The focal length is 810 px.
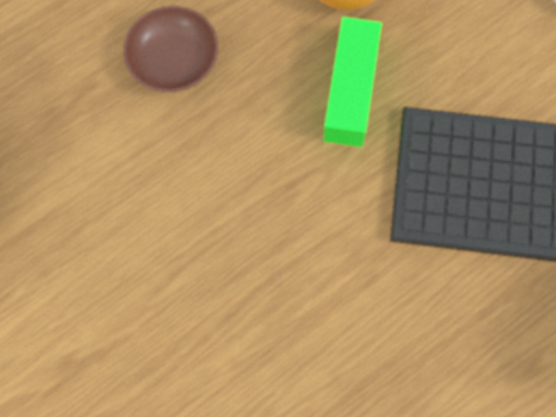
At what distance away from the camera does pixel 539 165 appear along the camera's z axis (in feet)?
2.42

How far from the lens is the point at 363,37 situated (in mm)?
750

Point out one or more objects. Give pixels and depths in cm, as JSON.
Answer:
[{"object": "bowl", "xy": [171, 49], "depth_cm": 78.9}, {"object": "block", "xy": [352, 81], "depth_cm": 73.7}]

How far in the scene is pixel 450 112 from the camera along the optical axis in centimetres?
75.3

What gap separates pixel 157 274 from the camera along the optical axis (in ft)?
2.40

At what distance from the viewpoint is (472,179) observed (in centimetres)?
73.1

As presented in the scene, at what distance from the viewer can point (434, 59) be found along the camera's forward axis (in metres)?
0.78

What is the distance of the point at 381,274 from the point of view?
72.7 centimetres

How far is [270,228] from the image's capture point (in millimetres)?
741

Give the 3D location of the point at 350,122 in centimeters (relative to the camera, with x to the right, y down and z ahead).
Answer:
(6.6, -7.8, 72.7)
